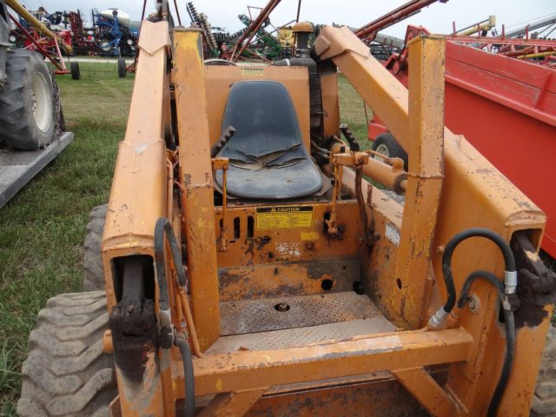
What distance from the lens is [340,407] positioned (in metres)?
2.01

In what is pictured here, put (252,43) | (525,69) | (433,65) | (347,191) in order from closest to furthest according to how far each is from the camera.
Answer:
(433,65), (347,191), (525,69), (252,43)

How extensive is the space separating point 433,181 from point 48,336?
1.65 metres

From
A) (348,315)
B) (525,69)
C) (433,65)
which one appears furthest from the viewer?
(525,69)

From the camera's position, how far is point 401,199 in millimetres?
3895

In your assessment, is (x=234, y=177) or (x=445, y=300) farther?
(x=234, y=177)

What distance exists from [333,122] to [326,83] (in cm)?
30

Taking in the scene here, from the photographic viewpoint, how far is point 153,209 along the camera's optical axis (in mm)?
1592

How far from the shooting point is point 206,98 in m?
3.17

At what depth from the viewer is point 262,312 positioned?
8.71 feet

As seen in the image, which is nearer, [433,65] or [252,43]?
[433,65]

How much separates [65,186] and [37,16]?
25599 millimetres

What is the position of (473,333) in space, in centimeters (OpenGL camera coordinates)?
(76, -49, -192)

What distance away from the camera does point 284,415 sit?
198 cm

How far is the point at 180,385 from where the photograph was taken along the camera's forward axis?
5.58ft

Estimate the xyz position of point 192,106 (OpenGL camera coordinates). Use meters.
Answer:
(-0.33, 0.40, -1.92)

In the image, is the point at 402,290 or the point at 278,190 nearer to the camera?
the point at 402,290

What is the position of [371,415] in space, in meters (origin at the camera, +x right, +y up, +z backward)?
(0.39, -0.87, -2.06)

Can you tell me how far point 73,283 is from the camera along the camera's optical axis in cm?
350

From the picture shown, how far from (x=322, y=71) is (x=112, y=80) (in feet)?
54.6

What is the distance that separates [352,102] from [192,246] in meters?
13.9

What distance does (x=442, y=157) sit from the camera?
2023 millimetres

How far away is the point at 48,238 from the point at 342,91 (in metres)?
15.9
